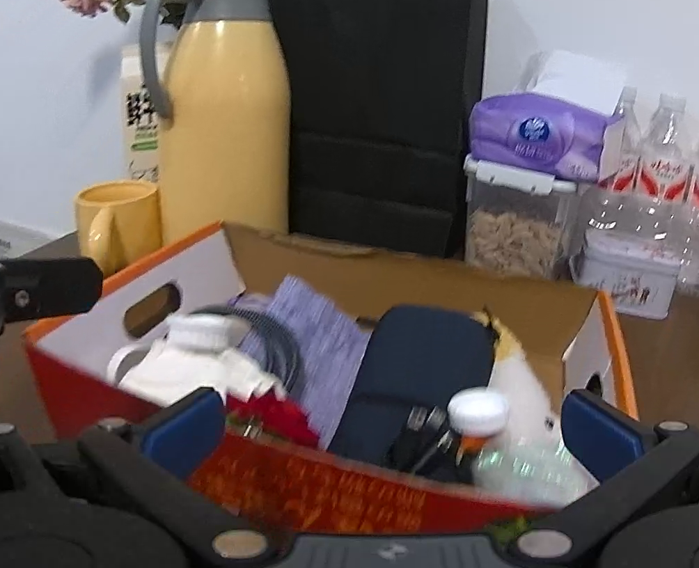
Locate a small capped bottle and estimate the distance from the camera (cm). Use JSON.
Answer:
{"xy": [482, 411], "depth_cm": 23.5}

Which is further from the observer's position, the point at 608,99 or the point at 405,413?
the point at 608,99

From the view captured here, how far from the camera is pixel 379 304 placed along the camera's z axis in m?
0.427

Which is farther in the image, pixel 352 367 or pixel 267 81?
pixel 267 81

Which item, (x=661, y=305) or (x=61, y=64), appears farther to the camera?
(x=61, y=64)

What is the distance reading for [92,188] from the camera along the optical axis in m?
0.531

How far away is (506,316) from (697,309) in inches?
11.48

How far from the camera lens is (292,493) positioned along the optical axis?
8.52 inches

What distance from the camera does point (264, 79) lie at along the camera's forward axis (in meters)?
0.463

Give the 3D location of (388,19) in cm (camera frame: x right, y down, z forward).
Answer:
(3.6, -27.8, 49.3)

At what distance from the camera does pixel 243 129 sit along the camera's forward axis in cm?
46.7

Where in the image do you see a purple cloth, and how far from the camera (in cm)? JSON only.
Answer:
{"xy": [315, 337], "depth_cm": 35.1}

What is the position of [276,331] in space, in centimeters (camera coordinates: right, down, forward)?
(-4.7, 3.0, 32.6)

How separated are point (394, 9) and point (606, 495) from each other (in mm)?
527

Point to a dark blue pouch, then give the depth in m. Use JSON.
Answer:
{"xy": [422, 360], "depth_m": 0.276}

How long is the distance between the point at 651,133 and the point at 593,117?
5.88 inches

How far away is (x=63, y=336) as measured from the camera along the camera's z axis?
28.8 centimetres

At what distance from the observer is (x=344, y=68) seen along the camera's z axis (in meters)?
0.536

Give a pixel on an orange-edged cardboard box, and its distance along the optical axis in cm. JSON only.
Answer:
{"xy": [619, 345], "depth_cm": 28.1}

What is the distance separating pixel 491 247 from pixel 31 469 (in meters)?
0.495

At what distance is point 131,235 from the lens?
503mm
